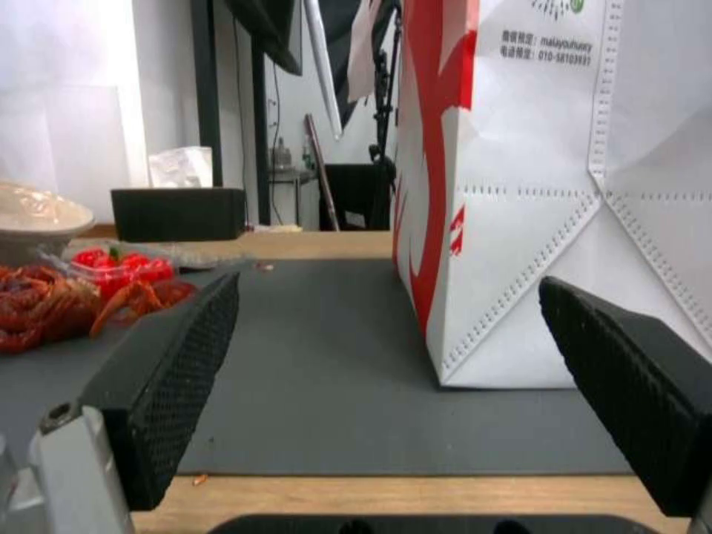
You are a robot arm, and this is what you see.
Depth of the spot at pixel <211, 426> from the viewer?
20.1 cm
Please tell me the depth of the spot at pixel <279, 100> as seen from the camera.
257.3 cm
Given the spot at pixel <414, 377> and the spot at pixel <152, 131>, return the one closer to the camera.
the spot at pixel <414, 377>
